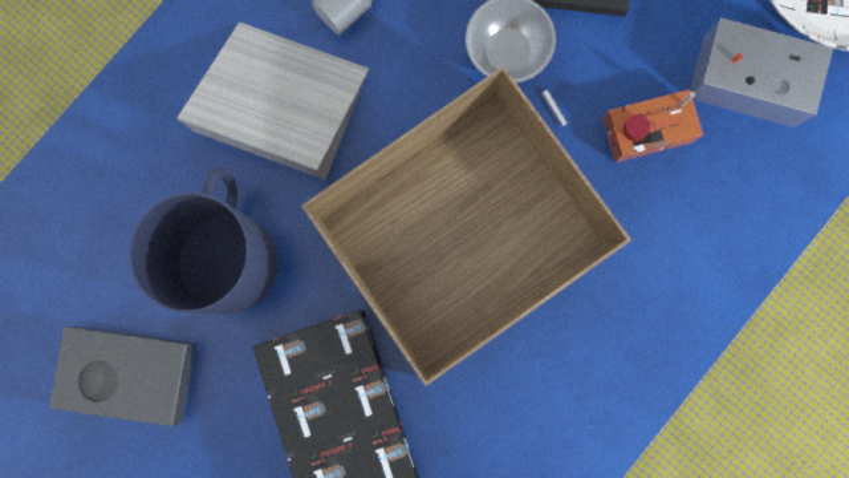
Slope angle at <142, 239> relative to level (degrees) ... 90 deg
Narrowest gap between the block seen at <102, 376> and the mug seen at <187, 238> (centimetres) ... 3.3 cm
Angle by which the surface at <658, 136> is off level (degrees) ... 0 deg
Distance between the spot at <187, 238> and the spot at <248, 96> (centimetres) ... 14.8 cm
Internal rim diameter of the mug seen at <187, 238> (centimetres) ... 9.4 cm
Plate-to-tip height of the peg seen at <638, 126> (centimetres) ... 1.4 cm
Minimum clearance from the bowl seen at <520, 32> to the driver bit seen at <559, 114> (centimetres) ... 2.1 cm
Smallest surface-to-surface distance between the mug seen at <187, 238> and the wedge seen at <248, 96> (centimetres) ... 3.0 cm
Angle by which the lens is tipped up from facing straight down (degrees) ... 6 deg
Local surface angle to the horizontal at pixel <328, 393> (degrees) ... 0 deg
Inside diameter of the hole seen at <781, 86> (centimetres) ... 1.5 cm
